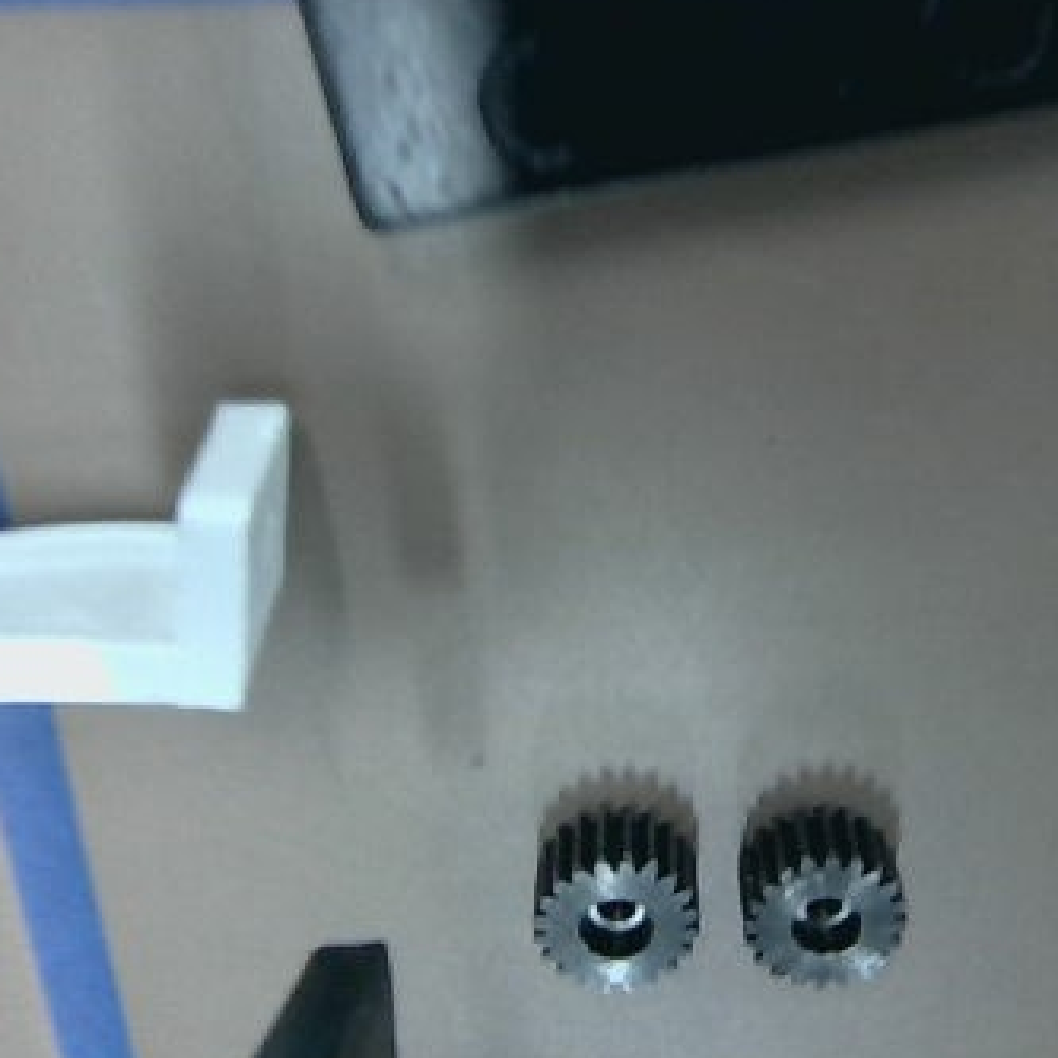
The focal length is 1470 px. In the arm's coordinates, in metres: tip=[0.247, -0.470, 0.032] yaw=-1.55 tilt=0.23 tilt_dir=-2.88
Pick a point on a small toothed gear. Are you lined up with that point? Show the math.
Small toothed gear: pixel (821, 888)
Where the gripper would land: (800, 784)
Gap right in the image ≈ 0.002 m
Gap up in the image ≈ -0.011 m
Image right, in the arm's axes = (cos(yaw), sin(yaw)) = (cos(-1.55), sin(-1.55)) = (0.021, -1.000)
Image up, in the arm's axes = (-sin(yaw), cos(yaw)) = (1.000, 0.021)
Move = gap right × image right + gap up × image up = 0.002 × (0.021, -1.000) + (-0.011) × (1.000, 0.021) = (-0.011, -0.002) m
Target = tip + move = (0.247, -0.470) + (-0.011, -0.002) = (0.236, -0.472) m
Length of the move = √((-0.011)² + (-0.002)²) = 0.011 m
Lined up (within 0.02 m)? 0.011 < 0.02, so yes
